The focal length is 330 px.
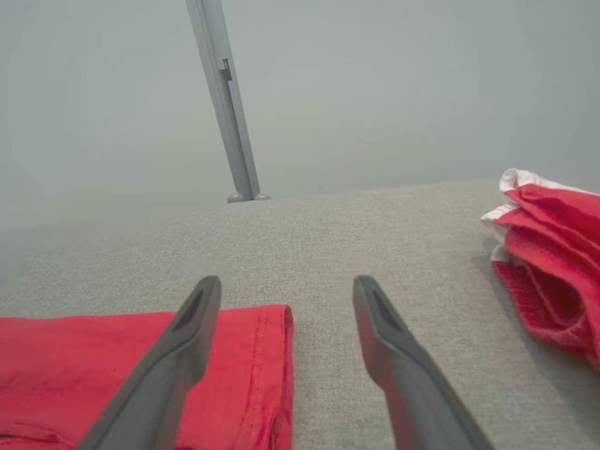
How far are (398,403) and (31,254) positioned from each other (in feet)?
1.435

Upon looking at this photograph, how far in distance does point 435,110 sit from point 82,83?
0.683 m

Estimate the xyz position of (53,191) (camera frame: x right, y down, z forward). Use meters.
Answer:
(-0.611, -0.083, 0.779)

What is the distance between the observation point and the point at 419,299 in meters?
0.225

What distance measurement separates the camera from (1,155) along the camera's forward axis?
2.407 feet

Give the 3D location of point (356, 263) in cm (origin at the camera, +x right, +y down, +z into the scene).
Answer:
(4.4, 3.1, 26.8)

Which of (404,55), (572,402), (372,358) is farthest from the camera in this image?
(404,55)

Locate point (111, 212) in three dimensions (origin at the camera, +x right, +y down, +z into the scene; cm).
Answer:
(-47.4, -3.2, 80.0)

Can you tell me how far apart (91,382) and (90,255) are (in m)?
0.201

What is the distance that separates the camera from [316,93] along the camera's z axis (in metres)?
0.629

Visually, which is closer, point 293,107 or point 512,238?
point 512,238

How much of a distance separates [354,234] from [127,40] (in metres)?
0.587

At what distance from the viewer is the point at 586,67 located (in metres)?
0.580

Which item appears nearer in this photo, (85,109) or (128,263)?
(128,263)

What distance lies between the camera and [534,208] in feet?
0.713

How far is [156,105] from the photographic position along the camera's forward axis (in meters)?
0.667

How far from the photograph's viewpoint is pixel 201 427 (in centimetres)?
14.0

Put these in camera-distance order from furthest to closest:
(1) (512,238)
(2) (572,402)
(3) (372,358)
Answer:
(1) (512,238), (2) (572,402), (3) (372,358)

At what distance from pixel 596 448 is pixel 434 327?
89 millimetres

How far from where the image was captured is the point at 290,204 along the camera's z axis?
15.85 inches

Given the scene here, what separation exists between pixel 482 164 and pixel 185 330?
72.5 centimetres

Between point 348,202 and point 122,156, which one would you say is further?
point 122,156

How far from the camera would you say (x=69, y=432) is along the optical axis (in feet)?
0.492
